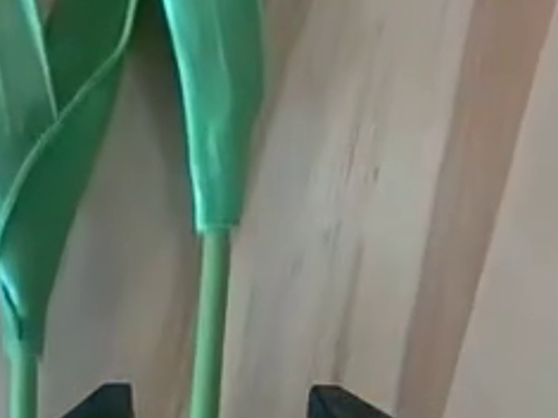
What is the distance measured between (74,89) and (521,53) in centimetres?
7.9

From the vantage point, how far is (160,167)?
12.8cm

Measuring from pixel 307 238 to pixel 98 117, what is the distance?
1.59 inches

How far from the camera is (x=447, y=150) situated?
0.458 feet

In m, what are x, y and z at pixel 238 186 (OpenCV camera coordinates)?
(-0.007, -0.003, 0.120)

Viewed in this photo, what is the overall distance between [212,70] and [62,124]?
24 mm

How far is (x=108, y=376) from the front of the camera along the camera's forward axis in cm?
12.1

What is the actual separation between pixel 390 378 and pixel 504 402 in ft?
0.06

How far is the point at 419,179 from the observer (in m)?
0.14

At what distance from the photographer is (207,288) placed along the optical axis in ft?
0.39

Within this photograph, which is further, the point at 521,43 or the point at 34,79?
the point at 521,43

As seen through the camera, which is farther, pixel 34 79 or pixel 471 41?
pixel 471 41

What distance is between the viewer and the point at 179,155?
0.13 metres

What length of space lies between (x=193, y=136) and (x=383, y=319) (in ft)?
0.15

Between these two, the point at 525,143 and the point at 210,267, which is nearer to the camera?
the point at 210,267

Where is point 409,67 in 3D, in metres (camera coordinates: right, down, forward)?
(0.022, -0.024, 0.142)

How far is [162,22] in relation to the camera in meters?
0.13

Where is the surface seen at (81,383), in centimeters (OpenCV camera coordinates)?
(-3.2, 2.8, 12.0)

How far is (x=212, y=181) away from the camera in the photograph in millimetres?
118

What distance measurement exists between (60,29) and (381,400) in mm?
79

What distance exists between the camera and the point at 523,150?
14.2 centimetres
